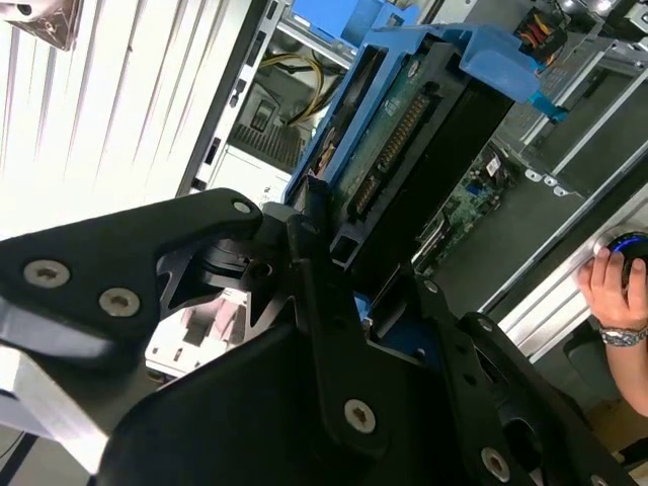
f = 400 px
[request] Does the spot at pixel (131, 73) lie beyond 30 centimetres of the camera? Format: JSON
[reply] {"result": true}
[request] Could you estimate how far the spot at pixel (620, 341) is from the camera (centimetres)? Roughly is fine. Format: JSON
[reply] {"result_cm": 62}
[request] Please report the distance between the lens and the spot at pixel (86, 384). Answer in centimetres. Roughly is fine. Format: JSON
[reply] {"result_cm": 6}
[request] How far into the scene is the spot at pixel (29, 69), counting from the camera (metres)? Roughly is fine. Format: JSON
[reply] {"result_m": 0.47}
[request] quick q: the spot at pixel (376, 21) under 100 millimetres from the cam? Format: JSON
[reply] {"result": false}
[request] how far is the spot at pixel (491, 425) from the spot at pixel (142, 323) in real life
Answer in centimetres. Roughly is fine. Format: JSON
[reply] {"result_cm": 7}
